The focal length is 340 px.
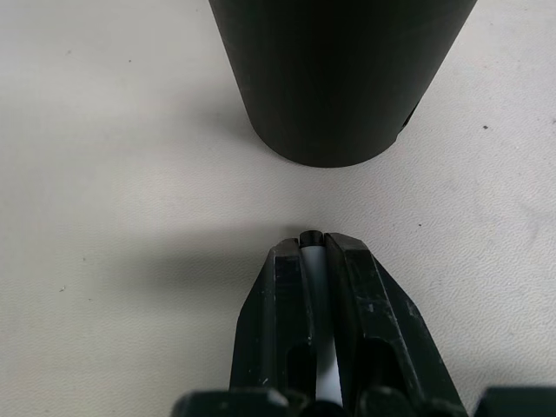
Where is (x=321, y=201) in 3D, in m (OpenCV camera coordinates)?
(0.014, -0.003, 0.112)

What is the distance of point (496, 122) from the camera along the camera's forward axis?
4.68 inches

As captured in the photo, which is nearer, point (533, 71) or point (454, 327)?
point (454, 327)

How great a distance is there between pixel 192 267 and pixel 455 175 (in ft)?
0.300

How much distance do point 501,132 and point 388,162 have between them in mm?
41

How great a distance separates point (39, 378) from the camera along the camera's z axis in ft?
0.321

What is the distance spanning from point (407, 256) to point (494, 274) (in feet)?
0.083

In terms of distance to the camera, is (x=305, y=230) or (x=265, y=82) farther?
(x=305, y=230)

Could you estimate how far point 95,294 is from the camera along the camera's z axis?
0.105 metres

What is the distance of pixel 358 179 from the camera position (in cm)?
11.5

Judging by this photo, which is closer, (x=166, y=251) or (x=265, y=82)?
(x=265, y=82)

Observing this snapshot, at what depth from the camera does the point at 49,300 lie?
106 mm

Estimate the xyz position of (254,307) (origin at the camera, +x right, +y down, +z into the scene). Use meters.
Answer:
(-0.005, 0.020, 0.069)

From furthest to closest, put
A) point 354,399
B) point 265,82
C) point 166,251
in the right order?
point 166,251 > point 265,82 > point 354,399

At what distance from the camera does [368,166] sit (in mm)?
117

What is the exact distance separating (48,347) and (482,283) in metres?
0.129

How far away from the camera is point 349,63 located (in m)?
0.074

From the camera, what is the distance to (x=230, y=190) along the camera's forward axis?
11.5cm

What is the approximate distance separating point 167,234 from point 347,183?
61mm

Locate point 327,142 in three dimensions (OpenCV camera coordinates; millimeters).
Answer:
(15, -21, 104)

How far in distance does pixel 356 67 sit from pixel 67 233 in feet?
0.339

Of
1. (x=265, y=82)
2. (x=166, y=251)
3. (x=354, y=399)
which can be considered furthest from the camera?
(x=166, y=251)

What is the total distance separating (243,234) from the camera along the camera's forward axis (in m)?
0.109
